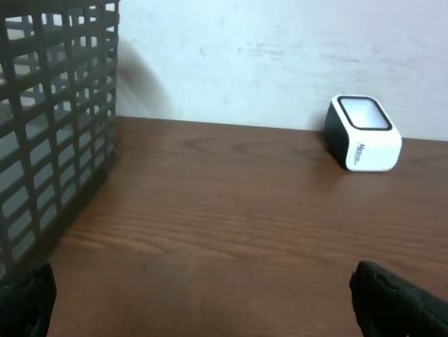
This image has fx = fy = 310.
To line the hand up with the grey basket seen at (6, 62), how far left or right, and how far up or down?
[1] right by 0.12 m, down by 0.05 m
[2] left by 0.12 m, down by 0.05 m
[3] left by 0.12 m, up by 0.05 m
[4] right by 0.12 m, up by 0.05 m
[3]
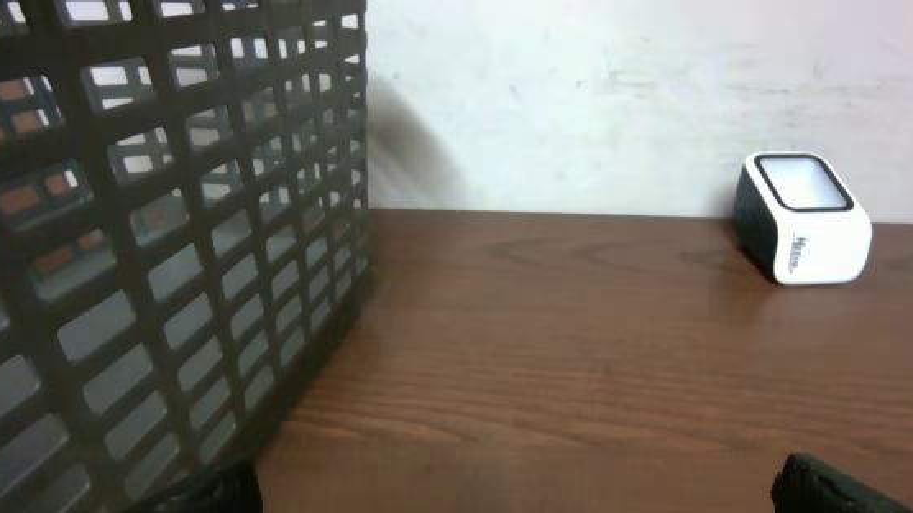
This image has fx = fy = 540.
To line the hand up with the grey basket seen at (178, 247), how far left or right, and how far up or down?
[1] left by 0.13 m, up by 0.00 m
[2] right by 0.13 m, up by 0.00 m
[1]
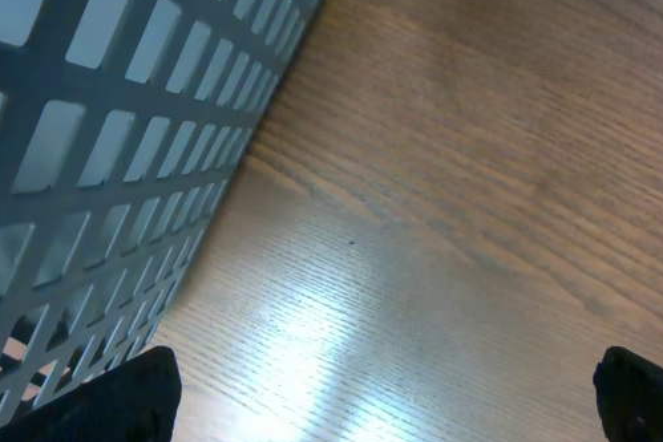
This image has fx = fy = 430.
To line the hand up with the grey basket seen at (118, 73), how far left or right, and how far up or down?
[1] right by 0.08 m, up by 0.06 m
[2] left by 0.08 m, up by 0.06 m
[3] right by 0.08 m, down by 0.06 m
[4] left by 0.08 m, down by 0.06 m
[2]
